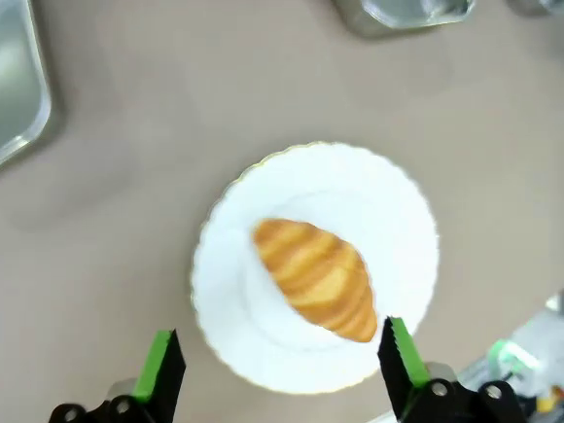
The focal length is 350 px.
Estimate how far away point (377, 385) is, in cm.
34.3
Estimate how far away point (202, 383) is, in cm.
30.8
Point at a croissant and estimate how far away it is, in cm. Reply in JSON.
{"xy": [316, 267], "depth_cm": 25.9}
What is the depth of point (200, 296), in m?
0.28
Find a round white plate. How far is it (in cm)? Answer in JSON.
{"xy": [337, 187], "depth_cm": 28.2}
